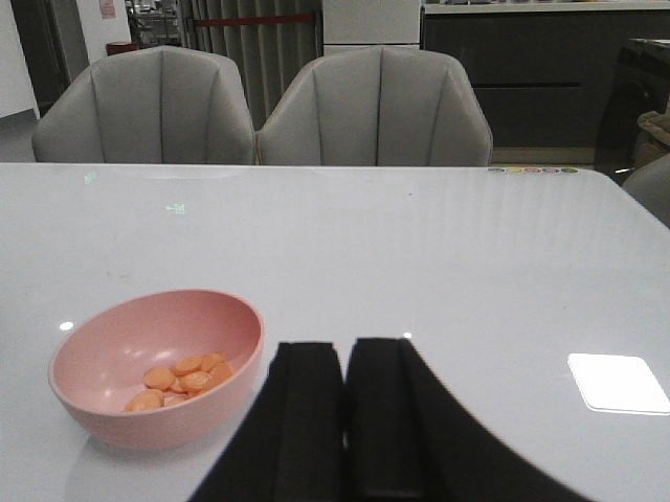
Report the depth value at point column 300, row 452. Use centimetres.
7.8 centimetres
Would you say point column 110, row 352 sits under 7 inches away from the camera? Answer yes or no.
No
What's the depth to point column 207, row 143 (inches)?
45.1 inches
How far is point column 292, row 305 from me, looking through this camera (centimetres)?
48.5 centimetres
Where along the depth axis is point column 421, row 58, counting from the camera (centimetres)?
110.2 centimetres
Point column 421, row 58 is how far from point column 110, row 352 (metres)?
0.931 metres
